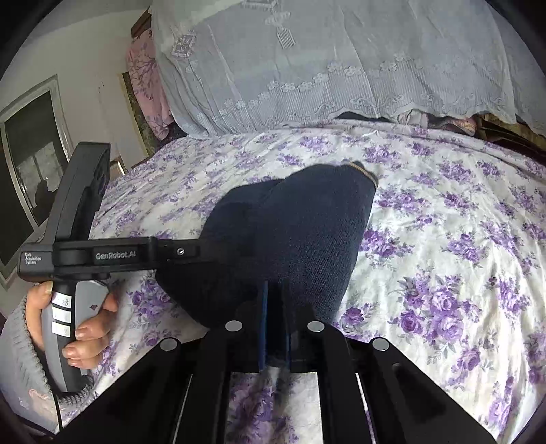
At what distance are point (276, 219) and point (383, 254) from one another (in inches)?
4.29

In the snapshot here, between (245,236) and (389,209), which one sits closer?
(245,236)

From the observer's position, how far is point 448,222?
0.635 feet

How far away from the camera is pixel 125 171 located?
4.164 feet

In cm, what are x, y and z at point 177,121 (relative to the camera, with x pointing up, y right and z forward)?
(60.9, -52.9, 94.5)

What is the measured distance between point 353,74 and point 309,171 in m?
0.500

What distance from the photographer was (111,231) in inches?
14.51

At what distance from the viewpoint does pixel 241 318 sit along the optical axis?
85 mm

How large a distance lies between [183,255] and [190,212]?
0.636 ft

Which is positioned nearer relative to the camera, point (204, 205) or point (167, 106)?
point (204, 205)

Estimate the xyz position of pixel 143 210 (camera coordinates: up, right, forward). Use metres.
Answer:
(0.049, -0.289, 0.399)

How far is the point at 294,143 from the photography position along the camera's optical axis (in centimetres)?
46.4

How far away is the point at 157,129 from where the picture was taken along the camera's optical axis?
1201 millimetres

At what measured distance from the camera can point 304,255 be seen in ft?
0.480

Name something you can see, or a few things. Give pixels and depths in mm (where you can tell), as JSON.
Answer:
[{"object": "white lace cover", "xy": [341, 68]}, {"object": "garment", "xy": [300, 239], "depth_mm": 155}, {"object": "dark window", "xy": [31, 171]}]

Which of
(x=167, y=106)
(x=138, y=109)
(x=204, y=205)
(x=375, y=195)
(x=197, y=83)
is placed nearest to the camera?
(x=375, y=195)

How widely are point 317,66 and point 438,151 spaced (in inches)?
17.58

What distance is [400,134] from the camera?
385 millimetres
